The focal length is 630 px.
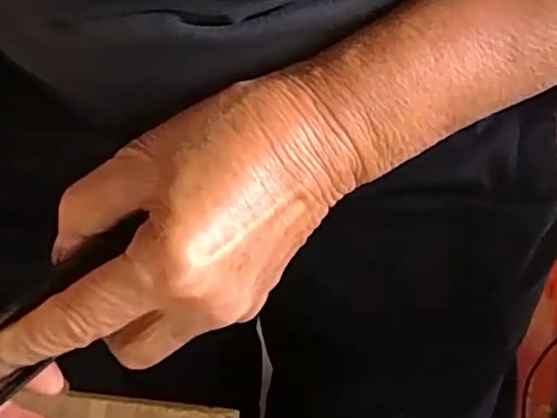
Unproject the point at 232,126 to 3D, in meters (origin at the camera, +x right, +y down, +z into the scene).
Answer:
(-0.016, -0.030, 0.224)

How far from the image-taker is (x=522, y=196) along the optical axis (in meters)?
0.354

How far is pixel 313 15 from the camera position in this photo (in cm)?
23.6

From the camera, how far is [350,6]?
23.4cm

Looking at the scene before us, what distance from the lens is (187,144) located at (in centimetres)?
22.6

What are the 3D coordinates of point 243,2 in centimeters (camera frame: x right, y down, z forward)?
(-1.2, -7.6, 23.1)

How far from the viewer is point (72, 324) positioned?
0.221m

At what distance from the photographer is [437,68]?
0.718ft

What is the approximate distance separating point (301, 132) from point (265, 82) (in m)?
0.026

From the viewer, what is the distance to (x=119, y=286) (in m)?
0.212

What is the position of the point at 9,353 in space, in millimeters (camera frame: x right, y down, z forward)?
(-93, 50, 233)

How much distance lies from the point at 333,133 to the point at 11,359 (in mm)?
139

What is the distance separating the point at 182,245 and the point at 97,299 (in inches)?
1.36

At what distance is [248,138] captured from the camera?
0.222 metres

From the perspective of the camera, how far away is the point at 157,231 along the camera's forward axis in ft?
0.692

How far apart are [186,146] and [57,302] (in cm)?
6.8
